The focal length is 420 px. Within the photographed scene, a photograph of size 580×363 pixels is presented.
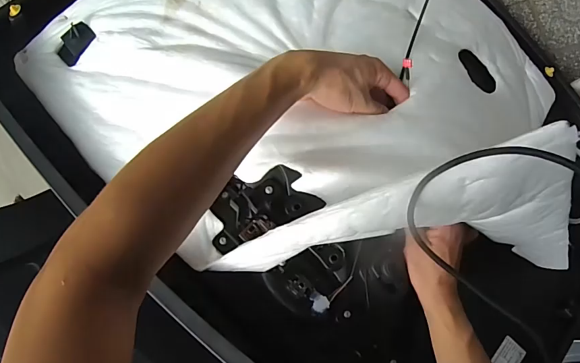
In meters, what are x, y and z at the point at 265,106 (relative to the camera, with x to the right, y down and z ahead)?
(-0.019, -0.057, 0.311)

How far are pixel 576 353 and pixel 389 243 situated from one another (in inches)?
20.61

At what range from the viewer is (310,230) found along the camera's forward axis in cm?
35.9

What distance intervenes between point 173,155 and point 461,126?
298 millimetres

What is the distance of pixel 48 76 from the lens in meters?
0.458

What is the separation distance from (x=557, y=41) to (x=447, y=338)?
58.8 cm

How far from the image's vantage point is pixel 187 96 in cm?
40.1

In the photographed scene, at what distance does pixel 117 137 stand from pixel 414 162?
0.302m

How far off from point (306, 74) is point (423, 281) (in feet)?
0.764

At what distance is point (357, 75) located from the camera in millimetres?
371

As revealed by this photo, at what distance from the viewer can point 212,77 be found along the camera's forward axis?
403 mm

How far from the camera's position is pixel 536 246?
17.23 inches

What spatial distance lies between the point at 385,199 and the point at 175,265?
21.9cm

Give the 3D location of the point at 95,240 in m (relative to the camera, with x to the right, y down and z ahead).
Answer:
(-0.105, 0.027, 0.203)

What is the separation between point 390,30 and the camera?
0.447 metres

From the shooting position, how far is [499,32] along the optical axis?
506 mm

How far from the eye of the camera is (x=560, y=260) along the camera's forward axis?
46.8cm

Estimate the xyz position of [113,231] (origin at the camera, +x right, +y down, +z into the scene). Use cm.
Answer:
(-9.6, 2.3, 20.7)
